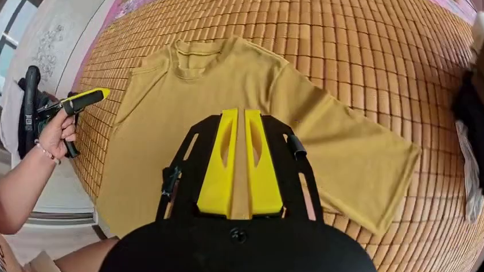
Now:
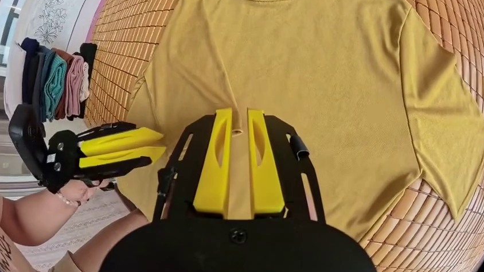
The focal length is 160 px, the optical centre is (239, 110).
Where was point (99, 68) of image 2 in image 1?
[84, 116]
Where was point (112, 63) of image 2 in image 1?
[95, 115]
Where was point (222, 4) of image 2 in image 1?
[166, 80]
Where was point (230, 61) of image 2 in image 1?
[168, 121]
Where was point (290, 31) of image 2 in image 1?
[201, 100]
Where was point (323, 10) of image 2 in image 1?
[222, 82]
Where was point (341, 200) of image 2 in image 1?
[236, 211]
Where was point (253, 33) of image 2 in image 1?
[181, 102]
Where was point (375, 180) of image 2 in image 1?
hidden
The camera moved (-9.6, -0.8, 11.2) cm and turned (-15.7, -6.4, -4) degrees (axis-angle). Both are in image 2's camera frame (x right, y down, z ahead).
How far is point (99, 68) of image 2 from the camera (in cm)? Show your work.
In image 1: (84, 116)
Lens distortion: too large to triangulate
Depth ≈ 41.9 cm
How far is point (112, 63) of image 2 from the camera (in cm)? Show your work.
In image 1: (95, 115)
Lens distortion: too large to triangulate
Depth ≈ 36.0 cm
